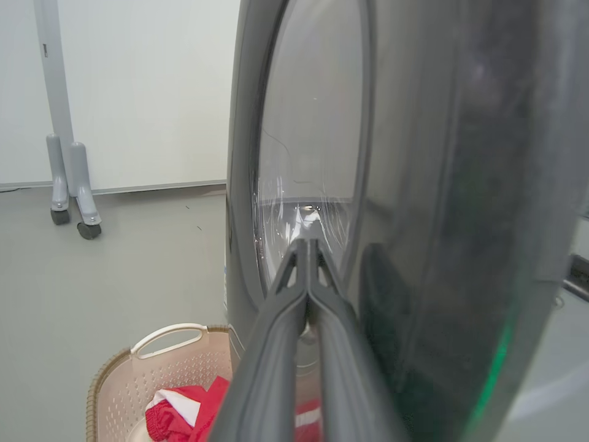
Between the surface at (37, 84) and the surface at (123, 180), what's the distance? In cm, please. 35.1 cm
How far is the surface at (123, 180) from me, looking through this camera? In cm, please. 106.2 cm
Can you tell how far the surface at (156, 239) is from the camera? In cm, please. 97.0 cm
What distance is there between the surface at (213, 315) and the surface at (156, 239)? In cm, please. 40.3 cm
Depth to the surface at (53, 170), please. In cm, please. 92.9 cm
Quick one: depth of the surface at (10, 35)? In cm, please. 82.6 cm
hey which is further back, the surface at (119, 199) or the surface at (213, 315) The surface at (119, 199)
So how far away from us is the surface at (37, 84) in this picture? In cm, please. 89.6 cm
